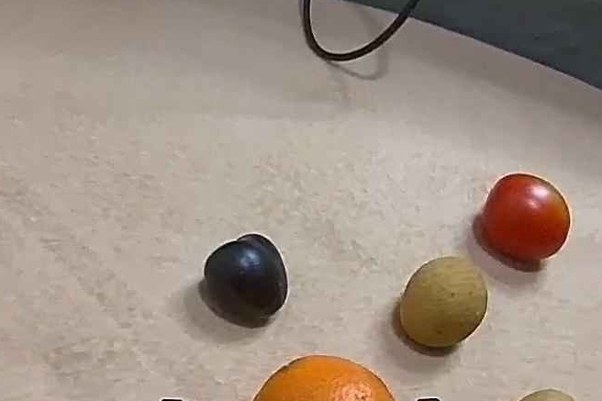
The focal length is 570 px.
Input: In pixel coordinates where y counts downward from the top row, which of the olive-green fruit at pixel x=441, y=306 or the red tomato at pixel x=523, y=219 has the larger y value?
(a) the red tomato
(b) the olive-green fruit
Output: (b)
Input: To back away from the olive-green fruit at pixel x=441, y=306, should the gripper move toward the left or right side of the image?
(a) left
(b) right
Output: (a)
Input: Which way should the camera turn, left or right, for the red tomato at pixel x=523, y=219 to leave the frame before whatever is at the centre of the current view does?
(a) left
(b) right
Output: (a)
